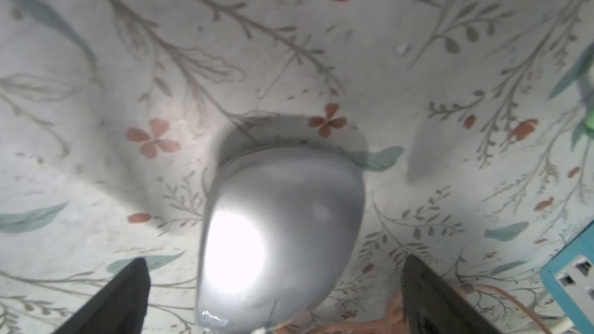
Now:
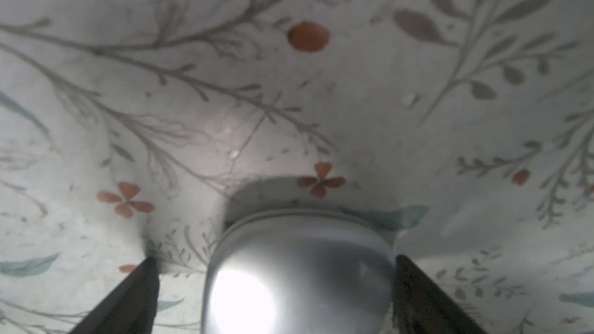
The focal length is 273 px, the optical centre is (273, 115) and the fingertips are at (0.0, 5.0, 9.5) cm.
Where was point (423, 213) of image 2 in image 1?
[400, 153]
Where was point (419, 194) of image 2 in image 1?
[398, 135]
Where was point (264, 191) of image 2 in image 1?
[280, 130]
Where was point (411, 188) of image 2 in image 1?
[394, 130]
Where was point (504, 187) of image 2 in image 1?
[457, 130]
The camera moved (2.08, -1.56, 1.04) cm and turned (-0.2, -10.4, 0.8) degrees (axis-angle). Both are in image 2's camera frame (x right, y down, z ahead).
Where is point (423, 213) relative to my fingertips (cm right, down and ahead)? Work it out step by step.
In image 1: (400, 153)
Lens distortion: small
Without the rotation = (400, 153) rotated by (0.2, 10.4, -0.8) degrees = (467, 154)
Disparity in y = 154 - 213 = -59 px
Pixels from centre = 154 - 115 = 39 px
Depth = (focal length · move down - pixels from centre · move ahead) / disparity = (273 · (-1.56) - 39 · 1.04) / (-59) = (-425.88 - 40.56) / (-59) = -466.44 / (-59) = 7.9 cm
Right of the camera ≈ 4.4 cm
Down from the camera ≈ 2.7 cm
Offset = (right, down, depth) - fingertips = (4.4, 2.7, 7.9) - (0.0, 5.0, 9.5) = (4.4, -2.3, -1.6) cm
Would the fingertips close on that exact spot? no
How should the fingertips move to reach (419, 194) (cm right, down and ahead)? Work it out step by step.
In image 1: (398, 135)
Lens distortion: small
Without the rotation = (398, 135) rotated by (0.2, 10.4, -0.8) degrees = (464, 134)
Disparity in y = 134 - 194 = -60 px
Pixels from centre = 134 - 115 = 19 px
Depth = (focal length · move down - pixels from centre · move ahead) / disparity = (273 · (-1.56) - 19 · 1.04) / (-60) = (-425.88 - 19.76) / (-60) = -445.64 / (-60) = 7.4 cm
Right of the camera ≈ 4.0 cm
Down from the camera ≈ 2.0 cm
Offset = (right, down, depth) - fingertips = (4.0, 2.0, 7.4) - (0.0, 5.0, 9.5) = (4.0, -3.0, -2.1) cm
Would the fingertips close on that exact spot? no
